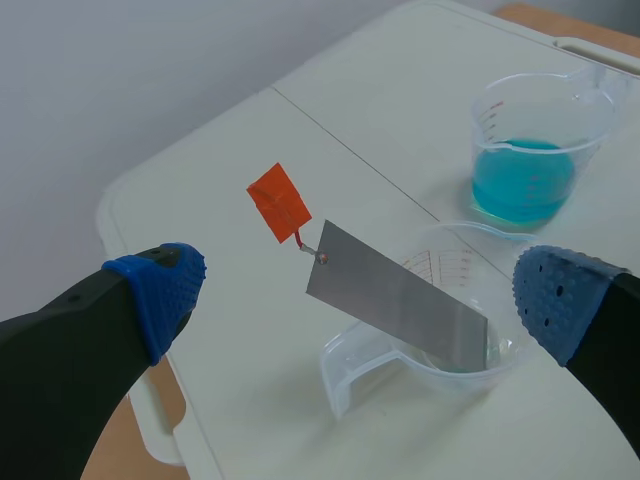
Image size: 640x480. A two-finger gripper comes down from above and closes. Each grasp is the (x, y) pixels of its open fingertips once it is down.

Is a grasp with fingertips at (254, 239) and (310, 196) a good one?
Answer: Yes

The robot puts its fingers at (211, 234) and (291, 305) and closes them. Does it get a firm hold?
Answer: No

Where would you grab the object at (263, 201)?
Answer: [[253, 246], [329, 208]]

